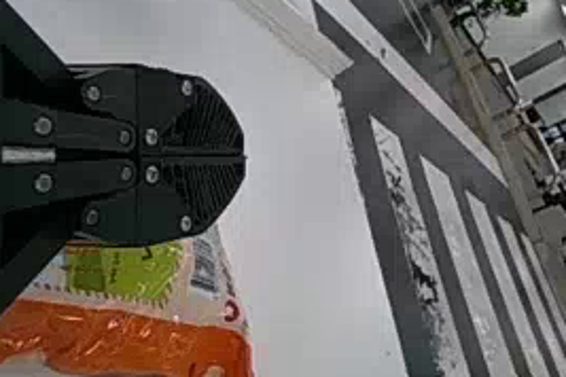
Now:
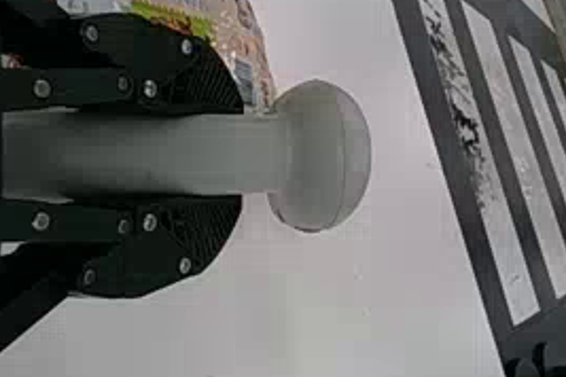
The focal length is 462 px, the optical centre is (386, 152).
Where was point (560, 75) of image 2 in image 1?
[516, 229]
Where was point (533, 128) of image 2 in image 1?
[492, 284]
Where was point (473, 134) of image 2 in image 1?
[432, 293]
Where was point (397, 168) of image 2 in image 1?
[353, 374]
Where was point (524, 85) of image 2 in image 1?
[482, 240]
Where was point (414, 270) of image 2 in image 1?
out of view
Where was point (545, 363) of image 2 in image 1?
out of view
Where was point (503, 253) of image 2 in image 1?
out of view
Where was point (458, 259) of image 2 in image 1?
out of view
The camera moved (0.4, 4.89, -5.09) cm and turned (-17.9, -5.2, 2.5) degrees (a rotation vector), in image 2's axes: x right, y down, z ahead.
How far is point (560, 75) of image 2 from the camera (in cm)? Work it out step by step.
In image 1: (516, 229)
Lens distortion: small
Without the rotation = (516, 229) rotated by (17.9, 5.2, -2.5) degrees = (563, 77)
Parallax in x = 563 - 560 = 3 px, too small to triangulate
Estimated depth ~ 558.5 cm
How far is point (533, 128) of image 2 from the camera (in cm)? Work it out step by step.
In image 1: (492, 284)
Lens distortion: small
Without the rotation = (492, 284) rotated by (17.9, 5.2, -2.5) degrees = (535, 132)
Parallax in y = 132 - 128 = 4 px, too small to triangulate
Estimated depth ~ 381.2 cm
